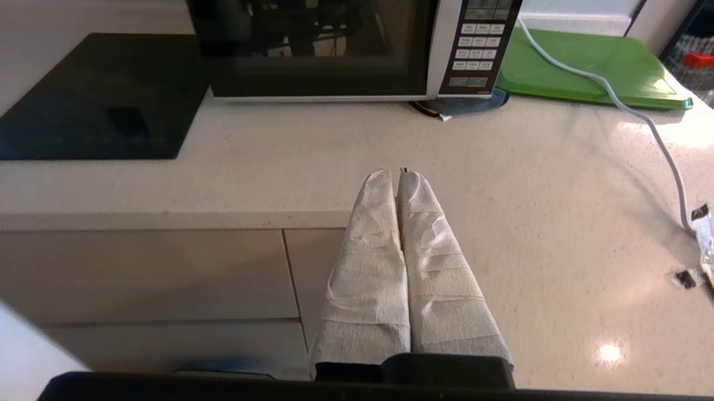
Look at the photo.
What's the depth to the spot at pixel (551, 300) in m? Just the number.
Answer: 0.416
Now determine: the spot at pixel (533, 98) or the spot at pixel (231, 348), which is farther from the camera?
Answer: spot at pixel (231, 348)
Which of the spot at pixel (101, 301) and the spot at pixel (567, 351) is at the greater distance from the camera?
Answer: spot at pixel (101, 301)
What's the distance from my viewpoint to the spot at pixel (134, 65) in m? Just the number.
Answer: 0.728
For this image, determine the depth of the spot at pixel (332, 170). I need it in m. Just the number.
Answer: 0.543
